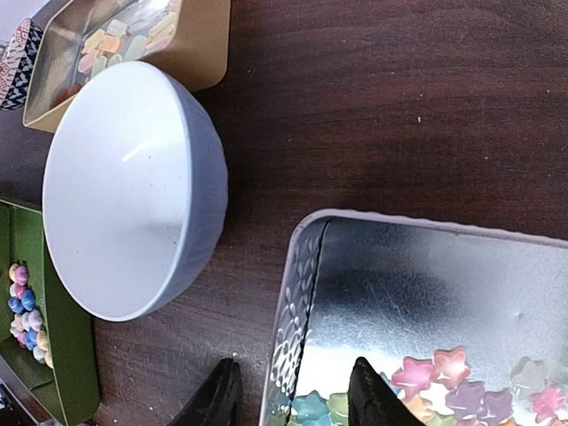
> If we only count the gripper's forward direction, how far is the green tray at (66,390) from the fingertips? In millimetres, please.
32 millimetres.
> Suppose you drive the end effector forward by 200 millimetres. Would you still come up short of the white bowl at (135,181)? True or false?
False.
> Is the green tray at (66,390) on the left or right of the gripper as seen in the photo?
Left.
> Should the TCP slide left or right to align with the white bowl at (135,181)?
Left.
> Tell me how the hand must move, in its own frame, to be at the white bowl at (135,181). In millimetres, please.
Left 93 millimetres, up 38 millimetres and forward 94 millimetres.
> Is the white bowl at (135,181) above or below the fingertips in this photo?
Above.
